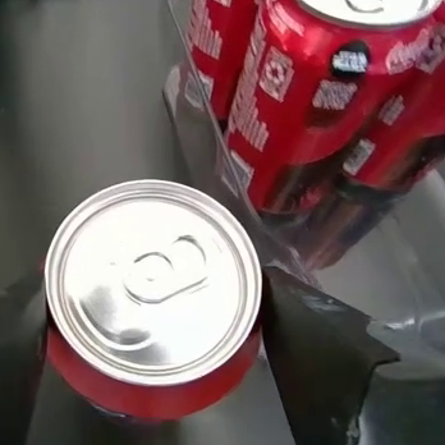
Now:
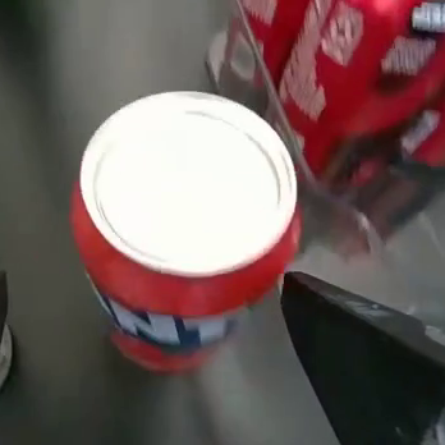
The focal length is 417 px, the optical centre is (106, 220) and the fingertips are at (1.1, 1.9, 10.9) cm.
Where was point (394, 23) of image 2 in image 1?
[318, 68]
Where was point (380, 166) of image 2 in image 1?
[326, 189]
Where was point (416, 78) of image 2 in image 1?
[344, 113]
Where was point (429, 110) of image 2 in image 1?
[363, 138]
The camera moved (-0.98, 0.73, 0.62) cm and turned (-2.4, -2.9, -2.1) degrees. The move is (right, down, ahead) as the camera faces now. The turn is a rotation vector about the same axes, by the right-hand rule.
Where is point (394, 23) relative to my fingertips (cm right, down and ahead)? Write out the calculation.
Same point in image 1: (318, 68)
Lens distortion: small
With the camera's turn undone = (318, 68) rotated by (2.4, 2.9, 2.1) degrees = (355, 52)
Shift in x = 355 - 394 = -39 px
Pixels from centre = 355 - 106 = 249 px
Depth = (focal length * move right - pixels from centre * move ahead) / shift = (417 * (-0.98) - 249 * 0.62) / (-39) = (-408.66 - 154.38) / (-39) = -563.04 / (-39) = 14.4 cm
Right of the camera: about 10.1 cm
Down from the camera: about -6.9 cm
Offset = (right, down, depth) - fingertips = (10.1, -6.9, 14.4) - (1.1, 1.9, 10.9) = (9.0, -8.8, 3.5) cm
Between the fingers? no
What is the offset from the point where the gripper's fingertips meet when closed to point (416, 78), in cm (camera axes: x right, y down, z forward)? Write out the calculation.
Same point in image 1: (344, 113)
Lens distortion: small
With the camera's turn undone = (344, 113) rotated by (2.4, 2.9, 2.1) degrees = (380, 100)
Shift in x = 380 - 416 = -36 px
Pixels from centre = 380 - 106 = 274 px
Depth = (focal length * move right - pixels from centre * move ahead) / shift = (417 * (-0.98) - 274 * 0.62) / (-36) = (-408.66 - 169.88) / (-36) = -578.54 / (-36) = 16.1 cm
Right of the camera: about 12.1 cm
Down from the camera: about -5.6 cm
Offset = (right, down, depth) - fingertips = (12.1, -5.6, 16.1) - (1.1, 1.9, 10.9) = (11.0, -7.5, 5.2) cm
Between the fingers? no
